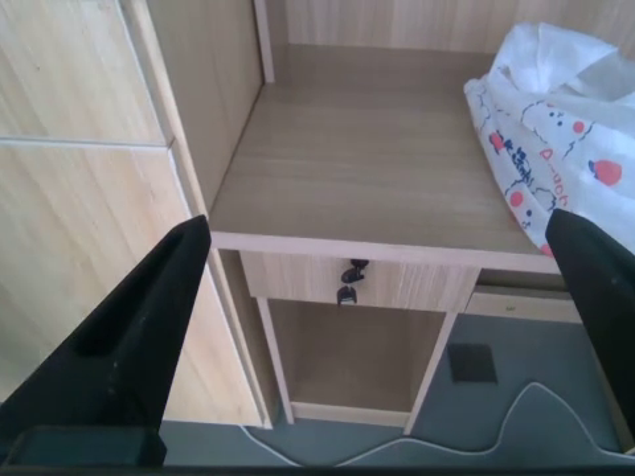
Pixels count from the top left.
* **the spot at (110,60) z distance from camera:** 14.3 inches
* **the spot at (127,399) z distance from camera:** 3.2 inches
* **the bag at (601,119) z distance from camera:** 16.4 inches
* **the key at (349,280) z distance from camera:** 20.2 inches
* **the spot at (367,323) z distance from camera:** 39.9 inches
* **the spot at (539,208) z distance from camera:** 18.0 inches
